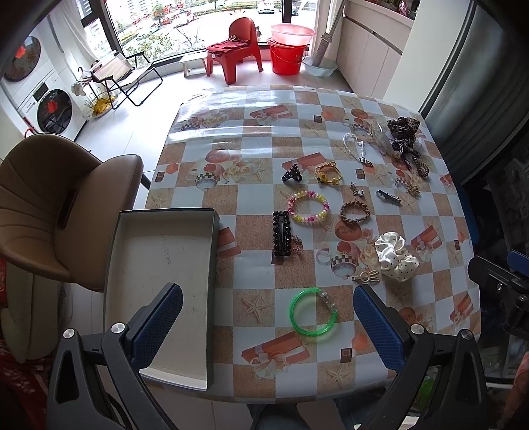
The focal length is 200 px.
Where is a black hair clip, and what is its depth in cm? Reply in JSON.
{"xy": [281, 220], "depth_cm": 34.5}
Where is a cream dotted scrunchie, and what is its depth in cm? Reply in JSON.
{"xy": [399, 265], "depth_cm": 28.2}
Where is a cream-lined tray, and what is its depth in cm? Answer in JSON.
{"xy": [158, 247], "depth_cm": 32.4}
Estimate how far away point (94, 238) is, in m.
0.457
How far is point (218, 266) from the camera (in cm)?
32.0
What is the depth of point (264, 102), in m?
0.456
